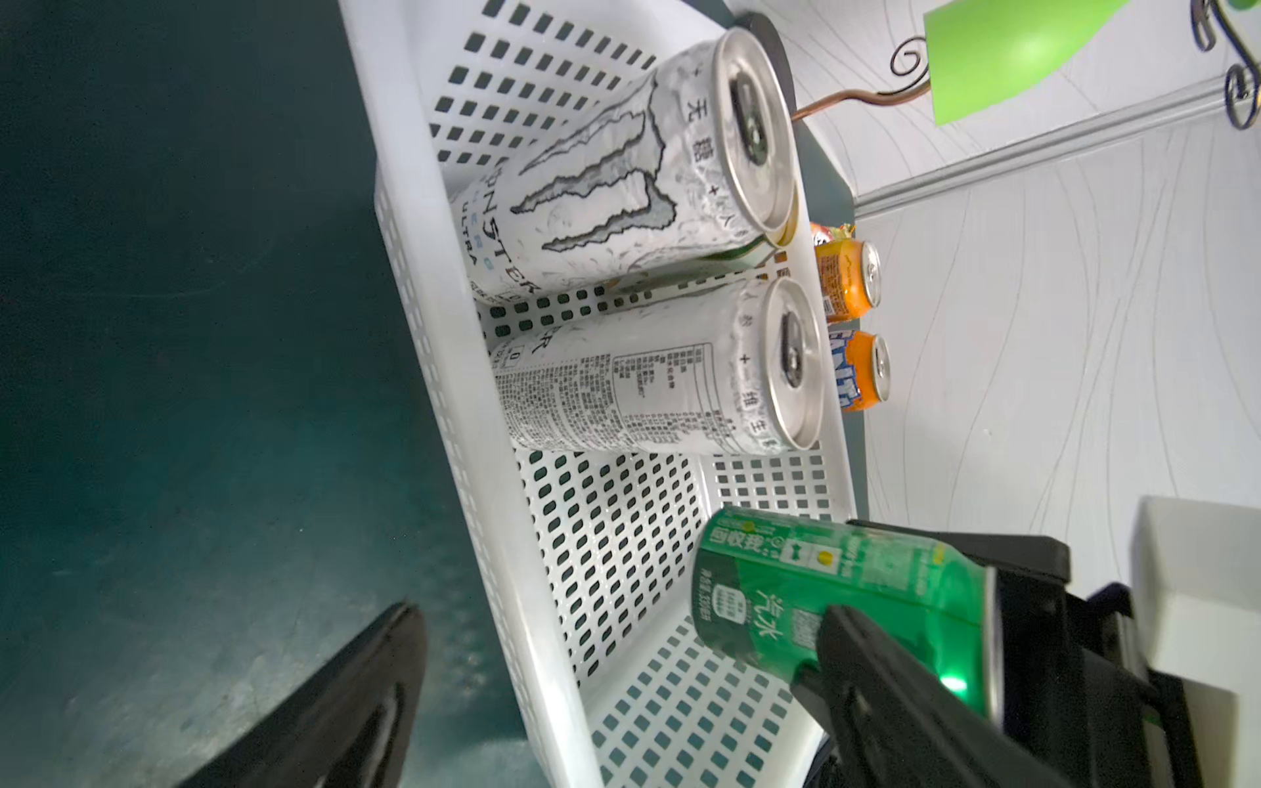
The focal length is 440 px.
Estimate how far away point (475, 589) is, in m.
0.211
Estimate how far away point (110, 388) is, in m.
0.131
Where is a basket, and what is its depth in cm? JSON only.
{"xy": [641, 710], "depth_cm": 24.5}
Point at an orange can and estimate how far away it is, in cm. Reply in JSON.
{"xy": [847, 258], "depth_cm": 35.1}
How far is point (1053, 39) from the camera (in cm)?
31.0
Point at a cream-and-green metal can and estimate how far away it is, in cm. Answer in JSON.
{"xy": [777, 565], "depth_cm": 15.8}
